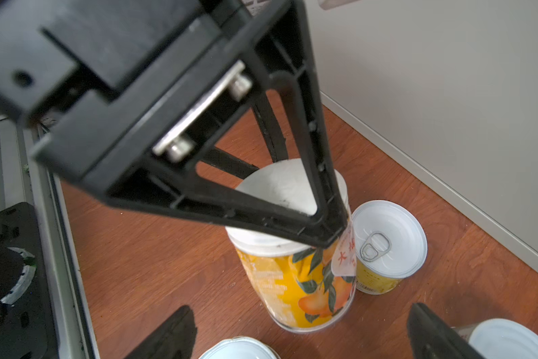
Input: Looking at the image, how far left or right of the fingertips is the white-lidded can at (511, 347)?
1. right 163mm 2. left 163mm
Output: 1. right 163mm
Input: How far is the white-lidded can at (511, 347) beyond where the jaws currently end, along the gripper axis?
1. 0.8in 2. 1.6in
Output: 2. 1.6in
